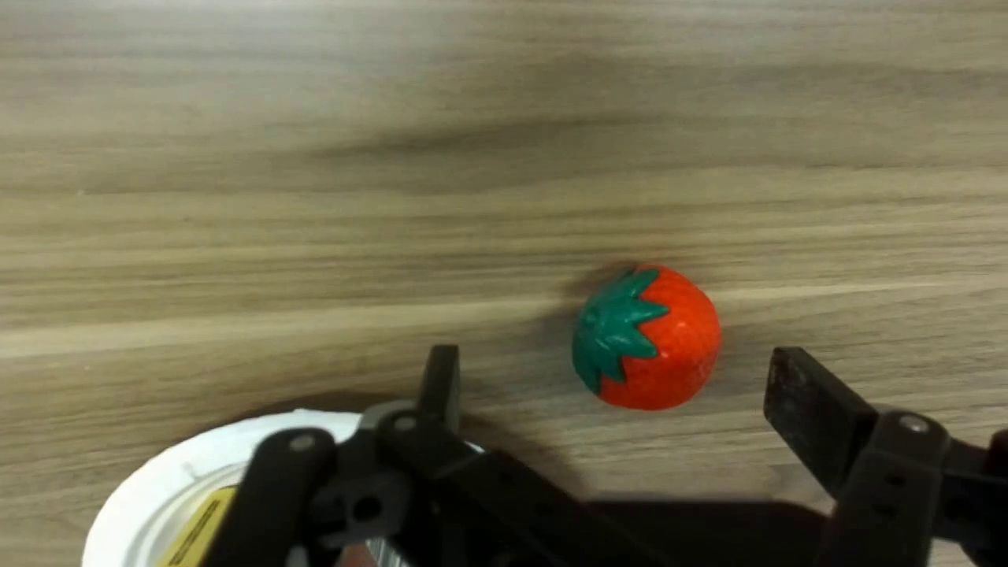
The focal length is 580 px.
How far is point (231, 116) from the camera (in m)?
0.174
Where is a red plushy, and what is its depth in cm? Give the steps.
Pixel: (676, 355)
Edges: (595, 394), (700, 289)
Span in pixels = √((700 - 595)² + (394 - 289)²) = 148 px
Physical span ≈ 4.4 cm
Depth = focal length × physical span / span in pixels = 580 × 4.4 / 148 = 17.2 cm
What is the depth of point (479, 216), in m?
0.188
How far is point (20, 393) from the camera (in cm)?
21.4
